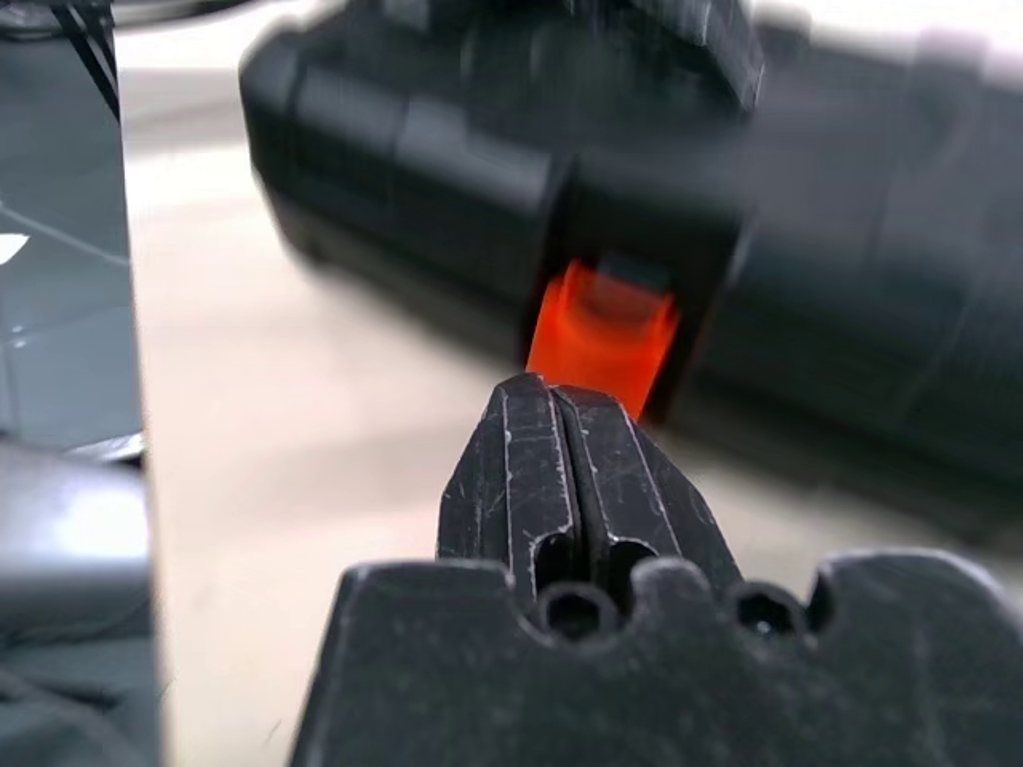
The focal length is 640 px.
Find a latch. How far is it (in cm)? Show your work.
Position in the image: (605, 339)
Edge pixels: (538, 316), (663, 360)
Size in pixels = sqrt((663 - 538)^2 + (360 - 316)^2) = 133 px
Actual size ≈ 2.8 cm
Distance from the camera = focal length * actual size / size in pixels = 640 * 2.8 / 133 = 13.5 cm
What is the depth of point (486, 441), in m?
0.075
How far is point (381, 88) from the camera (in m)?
0.142
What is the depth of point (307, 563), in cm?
12.9
